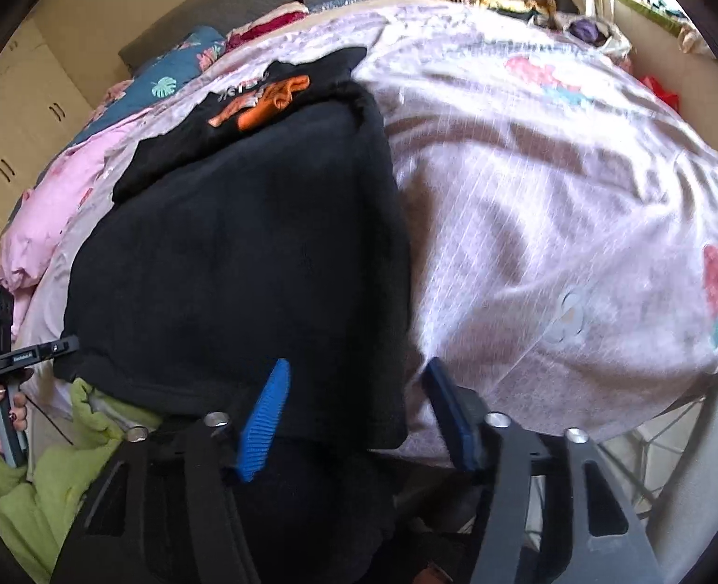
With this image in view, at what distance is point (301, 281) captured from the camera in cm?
14.0

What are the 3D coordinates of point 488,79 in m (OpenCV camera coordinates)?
(0.117, -0.190, 0.187)

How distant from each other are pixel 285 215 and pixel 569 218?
0.514 ft

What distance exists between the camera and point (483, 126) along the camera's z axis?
0.455ft

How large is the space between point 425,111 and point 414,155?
0.144 ft

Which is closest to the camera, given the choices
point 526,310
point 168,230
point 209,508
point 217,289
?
point 209,508

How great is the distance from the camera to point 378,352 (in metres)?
0.112

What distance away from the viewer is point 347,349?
12.2 centimetres

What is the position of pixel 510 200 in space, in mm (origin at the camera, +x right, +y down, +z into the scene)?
(75, -45, 123)

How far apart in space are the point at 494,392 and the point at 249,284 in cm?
13.4

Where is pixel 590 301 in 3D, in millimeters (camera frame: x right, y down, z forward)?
(106, 5, 100)

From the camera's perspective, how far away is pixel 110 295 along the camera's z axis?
194 mm

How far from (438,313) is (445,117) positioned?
0.406ft

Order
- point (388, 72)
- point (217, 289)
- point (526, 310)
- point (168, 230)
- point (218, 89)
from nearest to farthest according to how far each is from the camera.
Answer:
point (526, 310), point (217, 289), point (168, 230), point (388, 72), point (218, 89)

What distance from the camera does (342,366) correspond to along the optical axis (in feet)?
0.393

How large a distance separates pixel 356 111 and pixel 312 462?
0.743 feet

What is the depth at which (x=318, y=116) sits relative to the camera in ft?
0.651

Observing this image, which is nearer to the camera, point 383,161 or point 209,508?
point 209,508

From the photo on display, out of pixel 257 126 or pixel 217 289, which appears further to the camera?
pixel 257 126

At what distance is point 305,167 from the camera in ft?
0.547

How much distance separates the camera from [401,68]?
233 millimetres

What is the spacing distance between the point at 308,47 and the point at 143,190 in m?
0.435

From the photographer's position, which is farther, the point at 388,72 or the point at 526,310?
the point at 388,72
